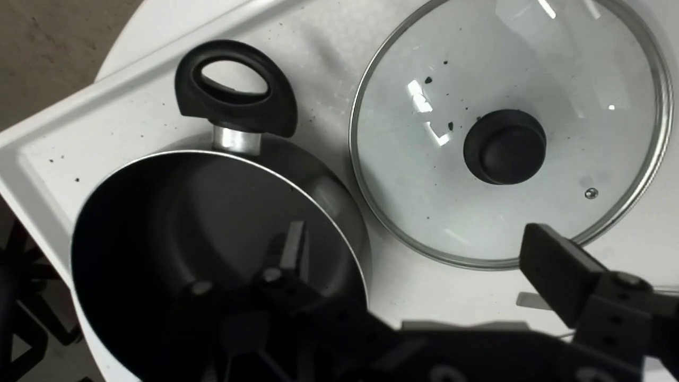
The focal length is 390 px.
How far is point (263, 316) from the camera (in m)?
0.11
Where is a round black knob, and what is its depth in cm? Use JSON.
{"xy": [505, 141], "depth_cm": 27.9}
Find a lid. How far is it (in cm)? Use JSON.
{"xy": [512, 115], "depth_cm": 28.7}
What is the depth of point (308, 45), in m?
0.33
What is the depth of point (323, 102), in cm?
34.8
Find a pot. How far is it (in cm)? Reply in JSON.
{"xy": [187, 216], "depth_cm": 41.4}
